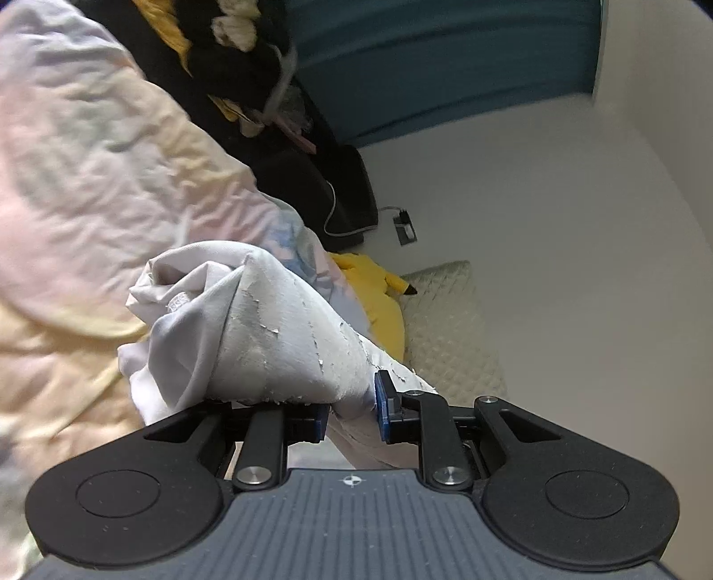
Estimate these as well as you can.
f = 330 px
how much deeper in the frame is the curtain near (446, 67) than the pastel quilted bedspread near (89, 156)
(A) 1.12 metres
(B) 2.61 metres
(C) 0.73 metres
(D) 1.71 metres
(A)
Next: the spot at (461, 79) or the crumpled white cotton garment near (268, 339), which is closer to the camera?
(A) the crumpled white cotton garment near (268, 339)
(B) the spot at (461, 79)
(A)
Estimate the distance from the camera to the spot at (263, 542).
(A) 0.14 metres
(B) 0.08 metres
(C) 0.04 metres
(C)
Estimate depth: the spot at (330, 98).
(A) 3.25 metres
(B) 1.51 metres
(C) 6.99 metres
(B)
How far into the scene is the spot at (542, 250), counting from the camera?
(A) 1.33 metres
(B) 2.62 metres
(A)
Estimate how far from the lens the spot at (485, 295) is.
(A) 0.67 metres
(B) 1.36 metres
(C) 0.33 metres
(B)
